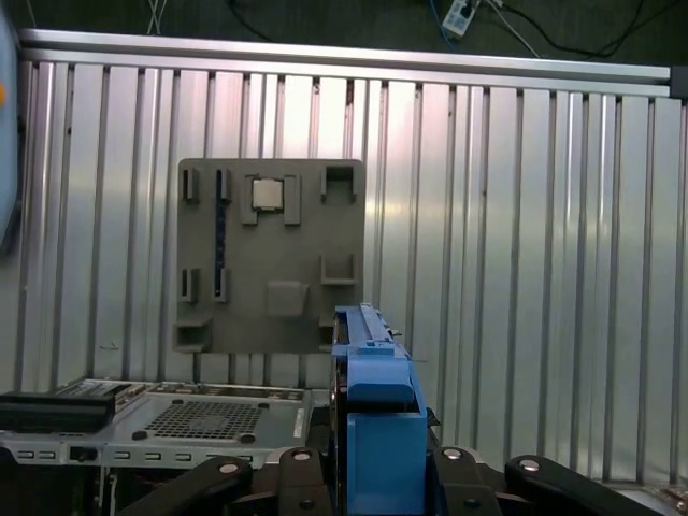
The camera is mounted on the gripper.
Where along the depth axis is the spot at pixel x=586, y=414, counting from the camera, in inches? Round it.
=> 19 in or so.
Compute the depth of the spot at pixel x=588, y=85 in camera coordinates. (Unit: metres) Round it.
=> The depth is 0.50 m.
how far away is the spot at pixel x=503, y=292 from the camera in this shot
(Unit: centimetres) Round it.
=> The spot at pixel x=503, y=292 sits about 49 cm away.
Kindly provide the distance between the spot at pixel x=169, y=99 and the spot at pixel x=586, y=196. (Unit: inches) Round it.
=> Around 20 in, point to point.
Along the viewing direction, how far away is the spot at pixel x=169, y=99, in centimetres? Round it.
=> The camera is 49 cm from the spot at pixel x=169, y=99.
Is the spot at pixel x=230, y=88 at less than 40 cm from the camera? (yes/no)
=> No
